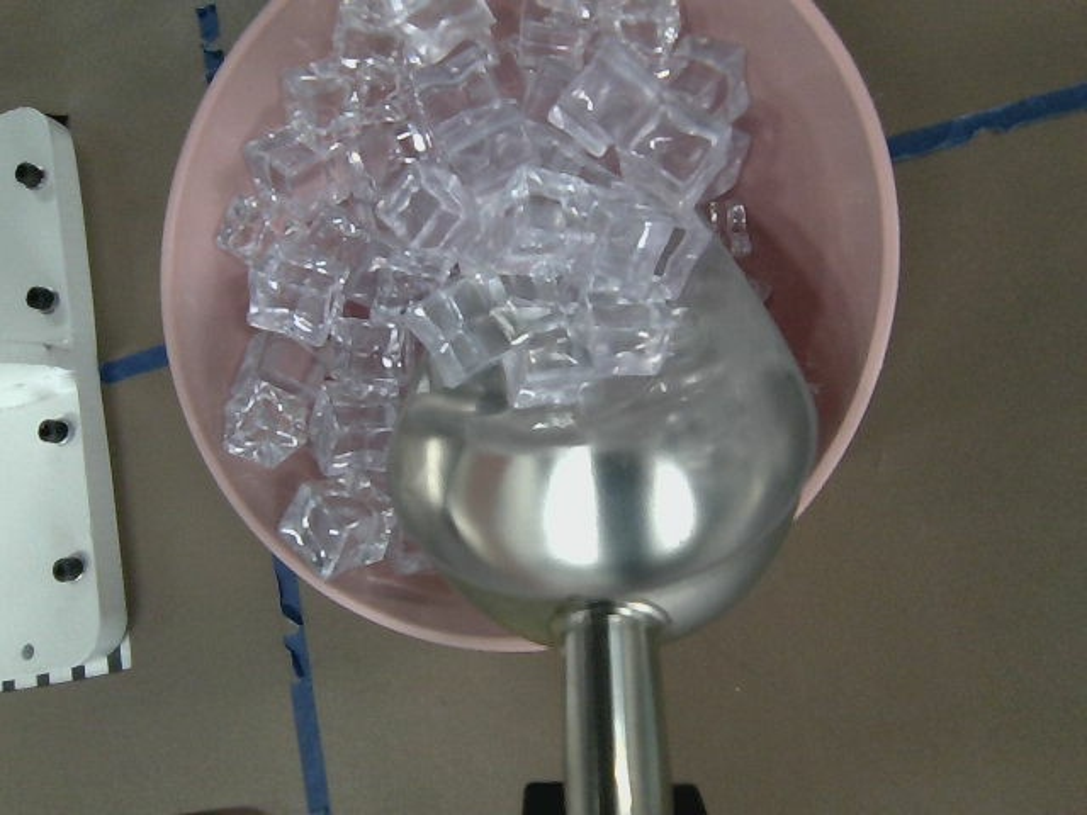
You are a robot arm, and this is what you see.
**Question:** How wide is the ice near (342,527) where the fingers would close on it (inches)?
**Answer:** 1.3 inches or so.

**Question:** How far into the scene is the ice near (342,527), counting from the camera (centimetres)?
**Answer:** Depth: 23.3 centimetres.

